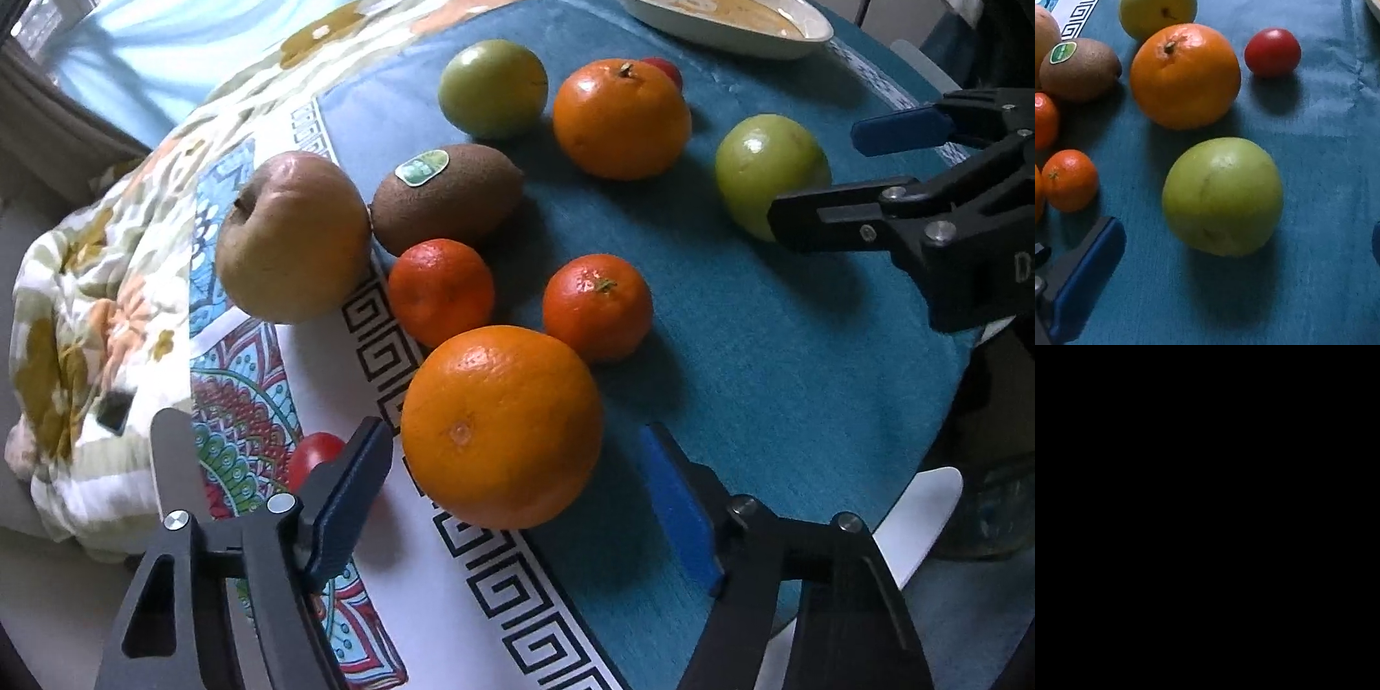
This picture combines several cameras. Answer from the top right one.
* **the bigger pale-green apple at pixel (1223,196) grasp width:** 5.0 centimeters.
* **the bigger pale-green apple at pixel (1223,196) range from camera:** 10.8 centimeters.
